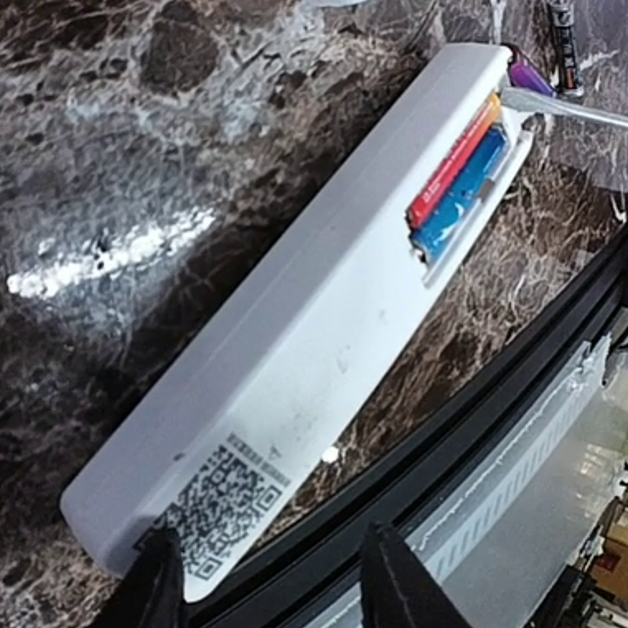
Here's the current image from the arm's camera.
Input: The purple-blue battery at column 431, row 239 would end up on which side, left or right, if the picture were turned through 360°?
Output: right
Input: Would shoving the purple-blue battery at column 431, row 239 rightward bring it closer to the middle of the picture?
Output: no
